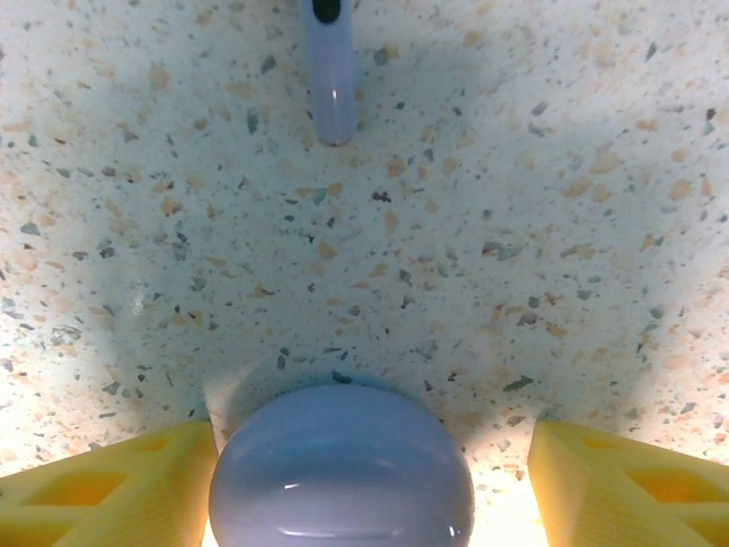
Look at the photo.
<question>Please tell me the depth of the purple case at (343, 472) as seen from the camera.
a: 15.3 centimetres
b: 7.2 centimetres
c: 22.2 centimetres
d: 10.5 centimetres</question>
<answer>b</answer>
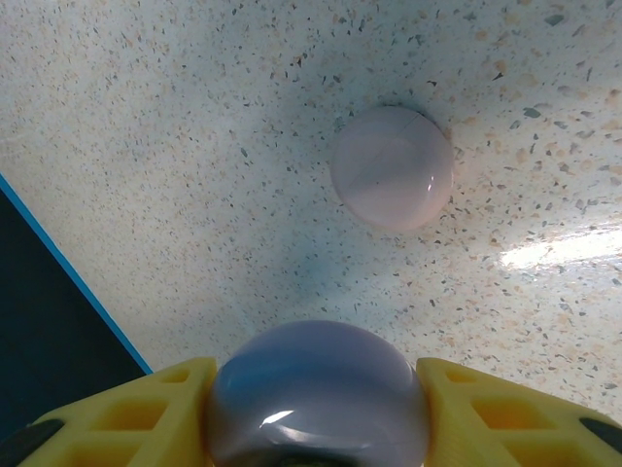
<question>Please tell me the depth of the closed pale pink round case at (392, 167) as seen from the camera.
a: 20.8 centimetres
b: 13.8 centimetres</question>
<answer>b</answer>
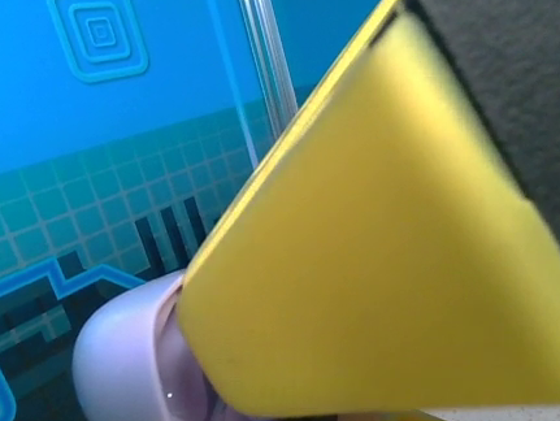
<question>Please tell me the depth of the surface at (7, 159) as seen from the camera.
a: 30.8 centimetres
b: 193.2 centimetres
c: 56.8 centimetres
d: 104.7 centimetres</question>
<answer>c</answer>
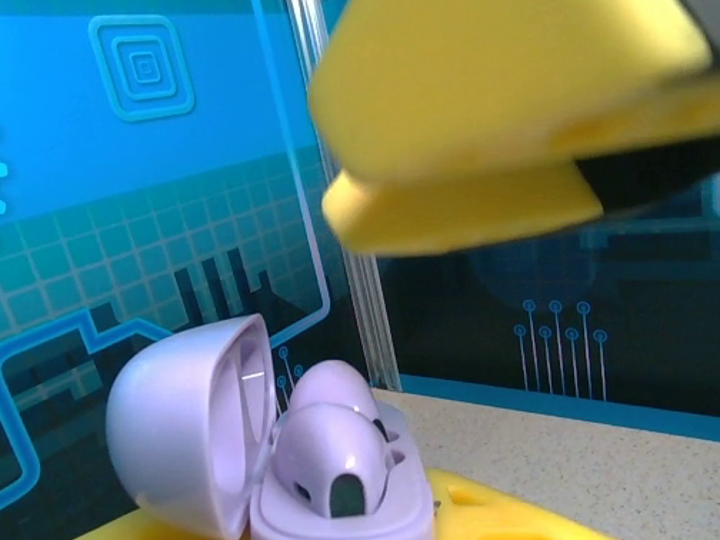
<question>Please tell me the depth of the surface at (672, 403) as seen from the camera.
a: 71.1 centimetres
b: 47.6 centimetres</question>
<answer>a</answer>
